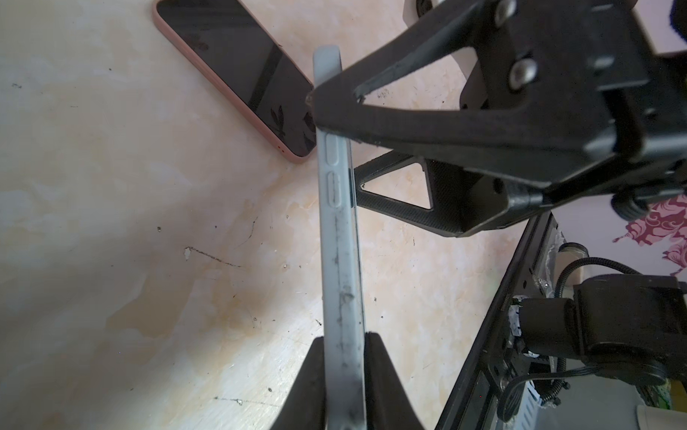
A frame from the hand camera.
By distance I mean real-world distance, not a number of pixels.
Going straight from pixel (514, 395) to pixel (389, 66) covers 36.4 cm.
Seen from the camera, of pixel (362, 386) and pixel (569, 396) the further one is pixel (569, 396).
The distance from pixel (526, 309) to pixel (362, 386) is 34.8 cm.
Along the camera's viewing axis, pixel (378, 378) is 6.8 cm out.
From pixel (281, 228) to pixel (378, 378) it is 14.5 cm.
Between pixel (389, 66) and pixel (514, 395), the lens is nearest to pixel (389, 66).
